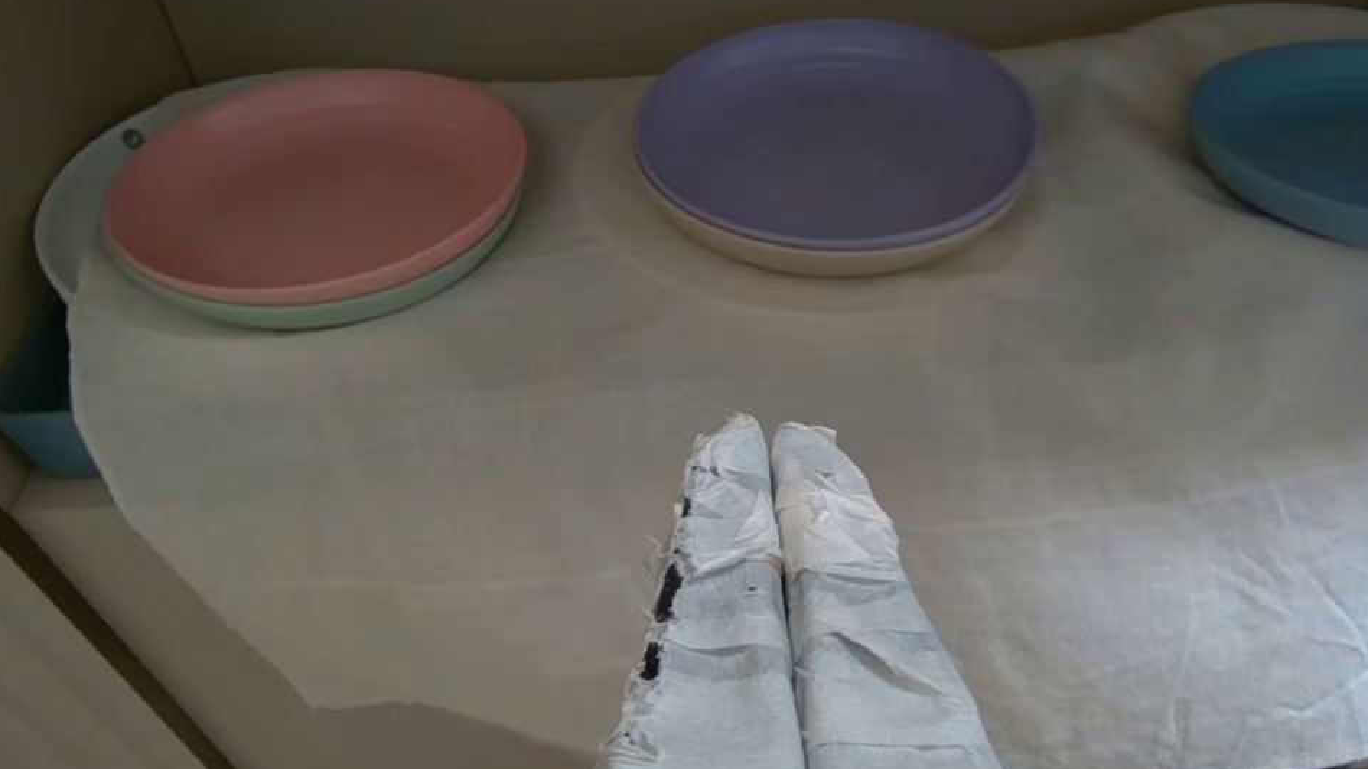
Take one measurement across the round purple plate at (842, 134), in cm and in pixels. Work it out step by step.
Actual size ≈ 19.8 cm
Edge pixels: (634, 134), (1035, 134)
Apparent size = 1035 - 634 = 401 px
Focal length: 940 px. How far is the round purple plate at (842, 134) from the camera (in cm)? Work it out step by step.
Depth = focal length · actual size / apparent size = 940 · 19.8 / 401 = 46.4 cm
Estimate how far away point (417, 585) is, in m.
0.43
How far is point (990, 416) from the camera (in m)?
0.41
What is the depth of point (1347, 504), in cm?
41.6
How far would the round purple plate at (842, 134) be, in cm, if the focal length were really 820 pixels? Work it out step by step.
Depth = focal length · actual size / apparent size = 820 · 19.8 / 401 = 40.5 cm
